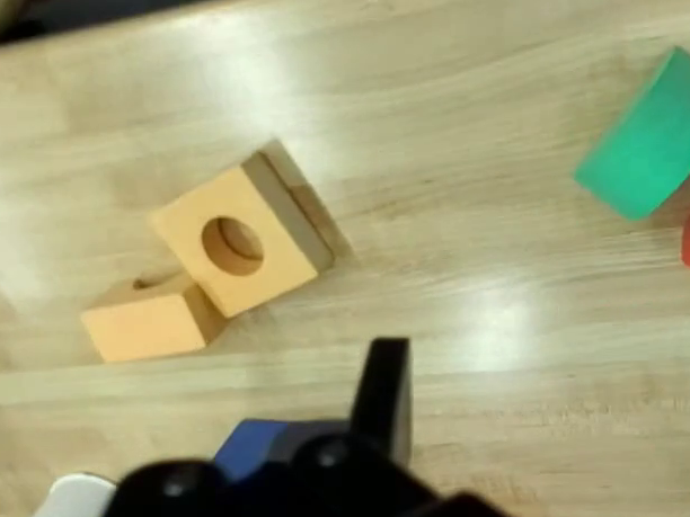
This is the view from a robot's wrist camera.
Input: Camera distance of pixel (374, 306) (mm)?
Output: Estimated at 492 millimeters.
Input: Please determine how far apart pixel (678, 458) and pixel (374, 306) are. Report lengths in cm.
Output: I get 20.3 centimeters.
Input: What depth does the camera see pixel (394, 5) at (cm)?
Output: It's 40.7 centimeters away.
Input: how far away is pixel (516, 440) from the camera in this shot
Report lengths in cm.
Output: About 50.1 centimeters.
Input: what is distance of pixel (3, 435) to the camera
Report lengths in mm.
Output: 670 millimeters, roughly.
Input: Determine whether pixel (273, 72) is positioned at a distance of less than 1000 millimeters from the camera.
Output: Yes.
